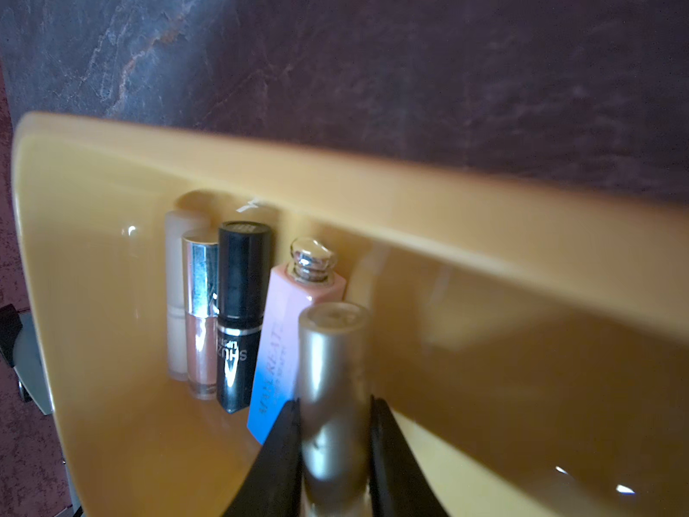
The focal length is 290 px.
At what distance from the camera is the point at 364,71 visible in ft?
0.297

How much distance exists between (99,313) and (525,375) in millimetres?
168

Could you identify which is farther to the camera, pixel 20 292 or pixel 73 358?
pixel 20 292

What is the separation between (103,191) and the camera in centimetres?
11.4

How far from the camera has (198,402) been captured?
0.169m

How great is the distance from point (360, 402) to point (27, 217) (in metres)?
0.135

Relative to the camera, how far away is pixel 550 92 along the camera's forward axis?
6.8 cm

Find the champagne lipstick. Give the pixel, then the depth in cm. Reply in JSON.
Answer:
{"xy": [332, 349], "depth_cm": 7.3}

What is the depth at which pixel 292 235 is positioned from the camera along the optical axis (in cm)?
11.3

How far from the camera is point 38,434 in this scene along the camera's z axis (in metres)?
0.490

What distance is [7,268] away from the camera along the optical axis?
0.400 meters

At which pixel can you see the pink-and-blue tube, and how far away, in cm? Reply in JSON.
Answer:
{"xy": [271, 358], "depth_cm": 10.3}

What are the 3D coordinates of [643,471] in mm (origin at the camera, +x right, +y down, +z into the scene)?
(68, 46, 70)

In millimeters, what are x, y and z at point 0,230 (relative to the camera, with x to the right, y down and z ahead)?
(-484, -37, 385)

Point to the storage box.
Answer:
(238, 147)

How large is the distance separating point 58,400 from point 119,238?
7.4cm

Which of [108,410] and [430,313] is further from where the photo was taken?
[108,410]

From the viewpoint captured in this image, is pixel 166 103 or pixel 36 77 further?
pixel 36 77

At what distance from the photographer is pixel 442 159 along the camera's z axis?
0.083m

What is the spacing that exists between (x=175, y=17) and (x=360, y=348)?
16.5cm
